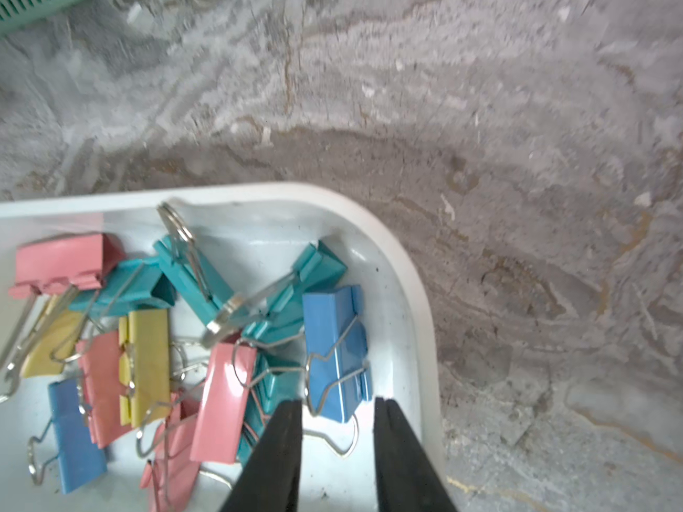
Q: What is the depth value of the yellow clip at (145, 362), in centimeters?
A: 17.9 centimeters
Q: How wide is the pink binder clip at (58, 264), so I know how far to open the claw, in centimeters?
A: 2.4 centimeters
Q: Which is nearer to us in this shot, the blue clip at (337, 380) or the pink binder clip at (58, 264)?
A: The blue clip
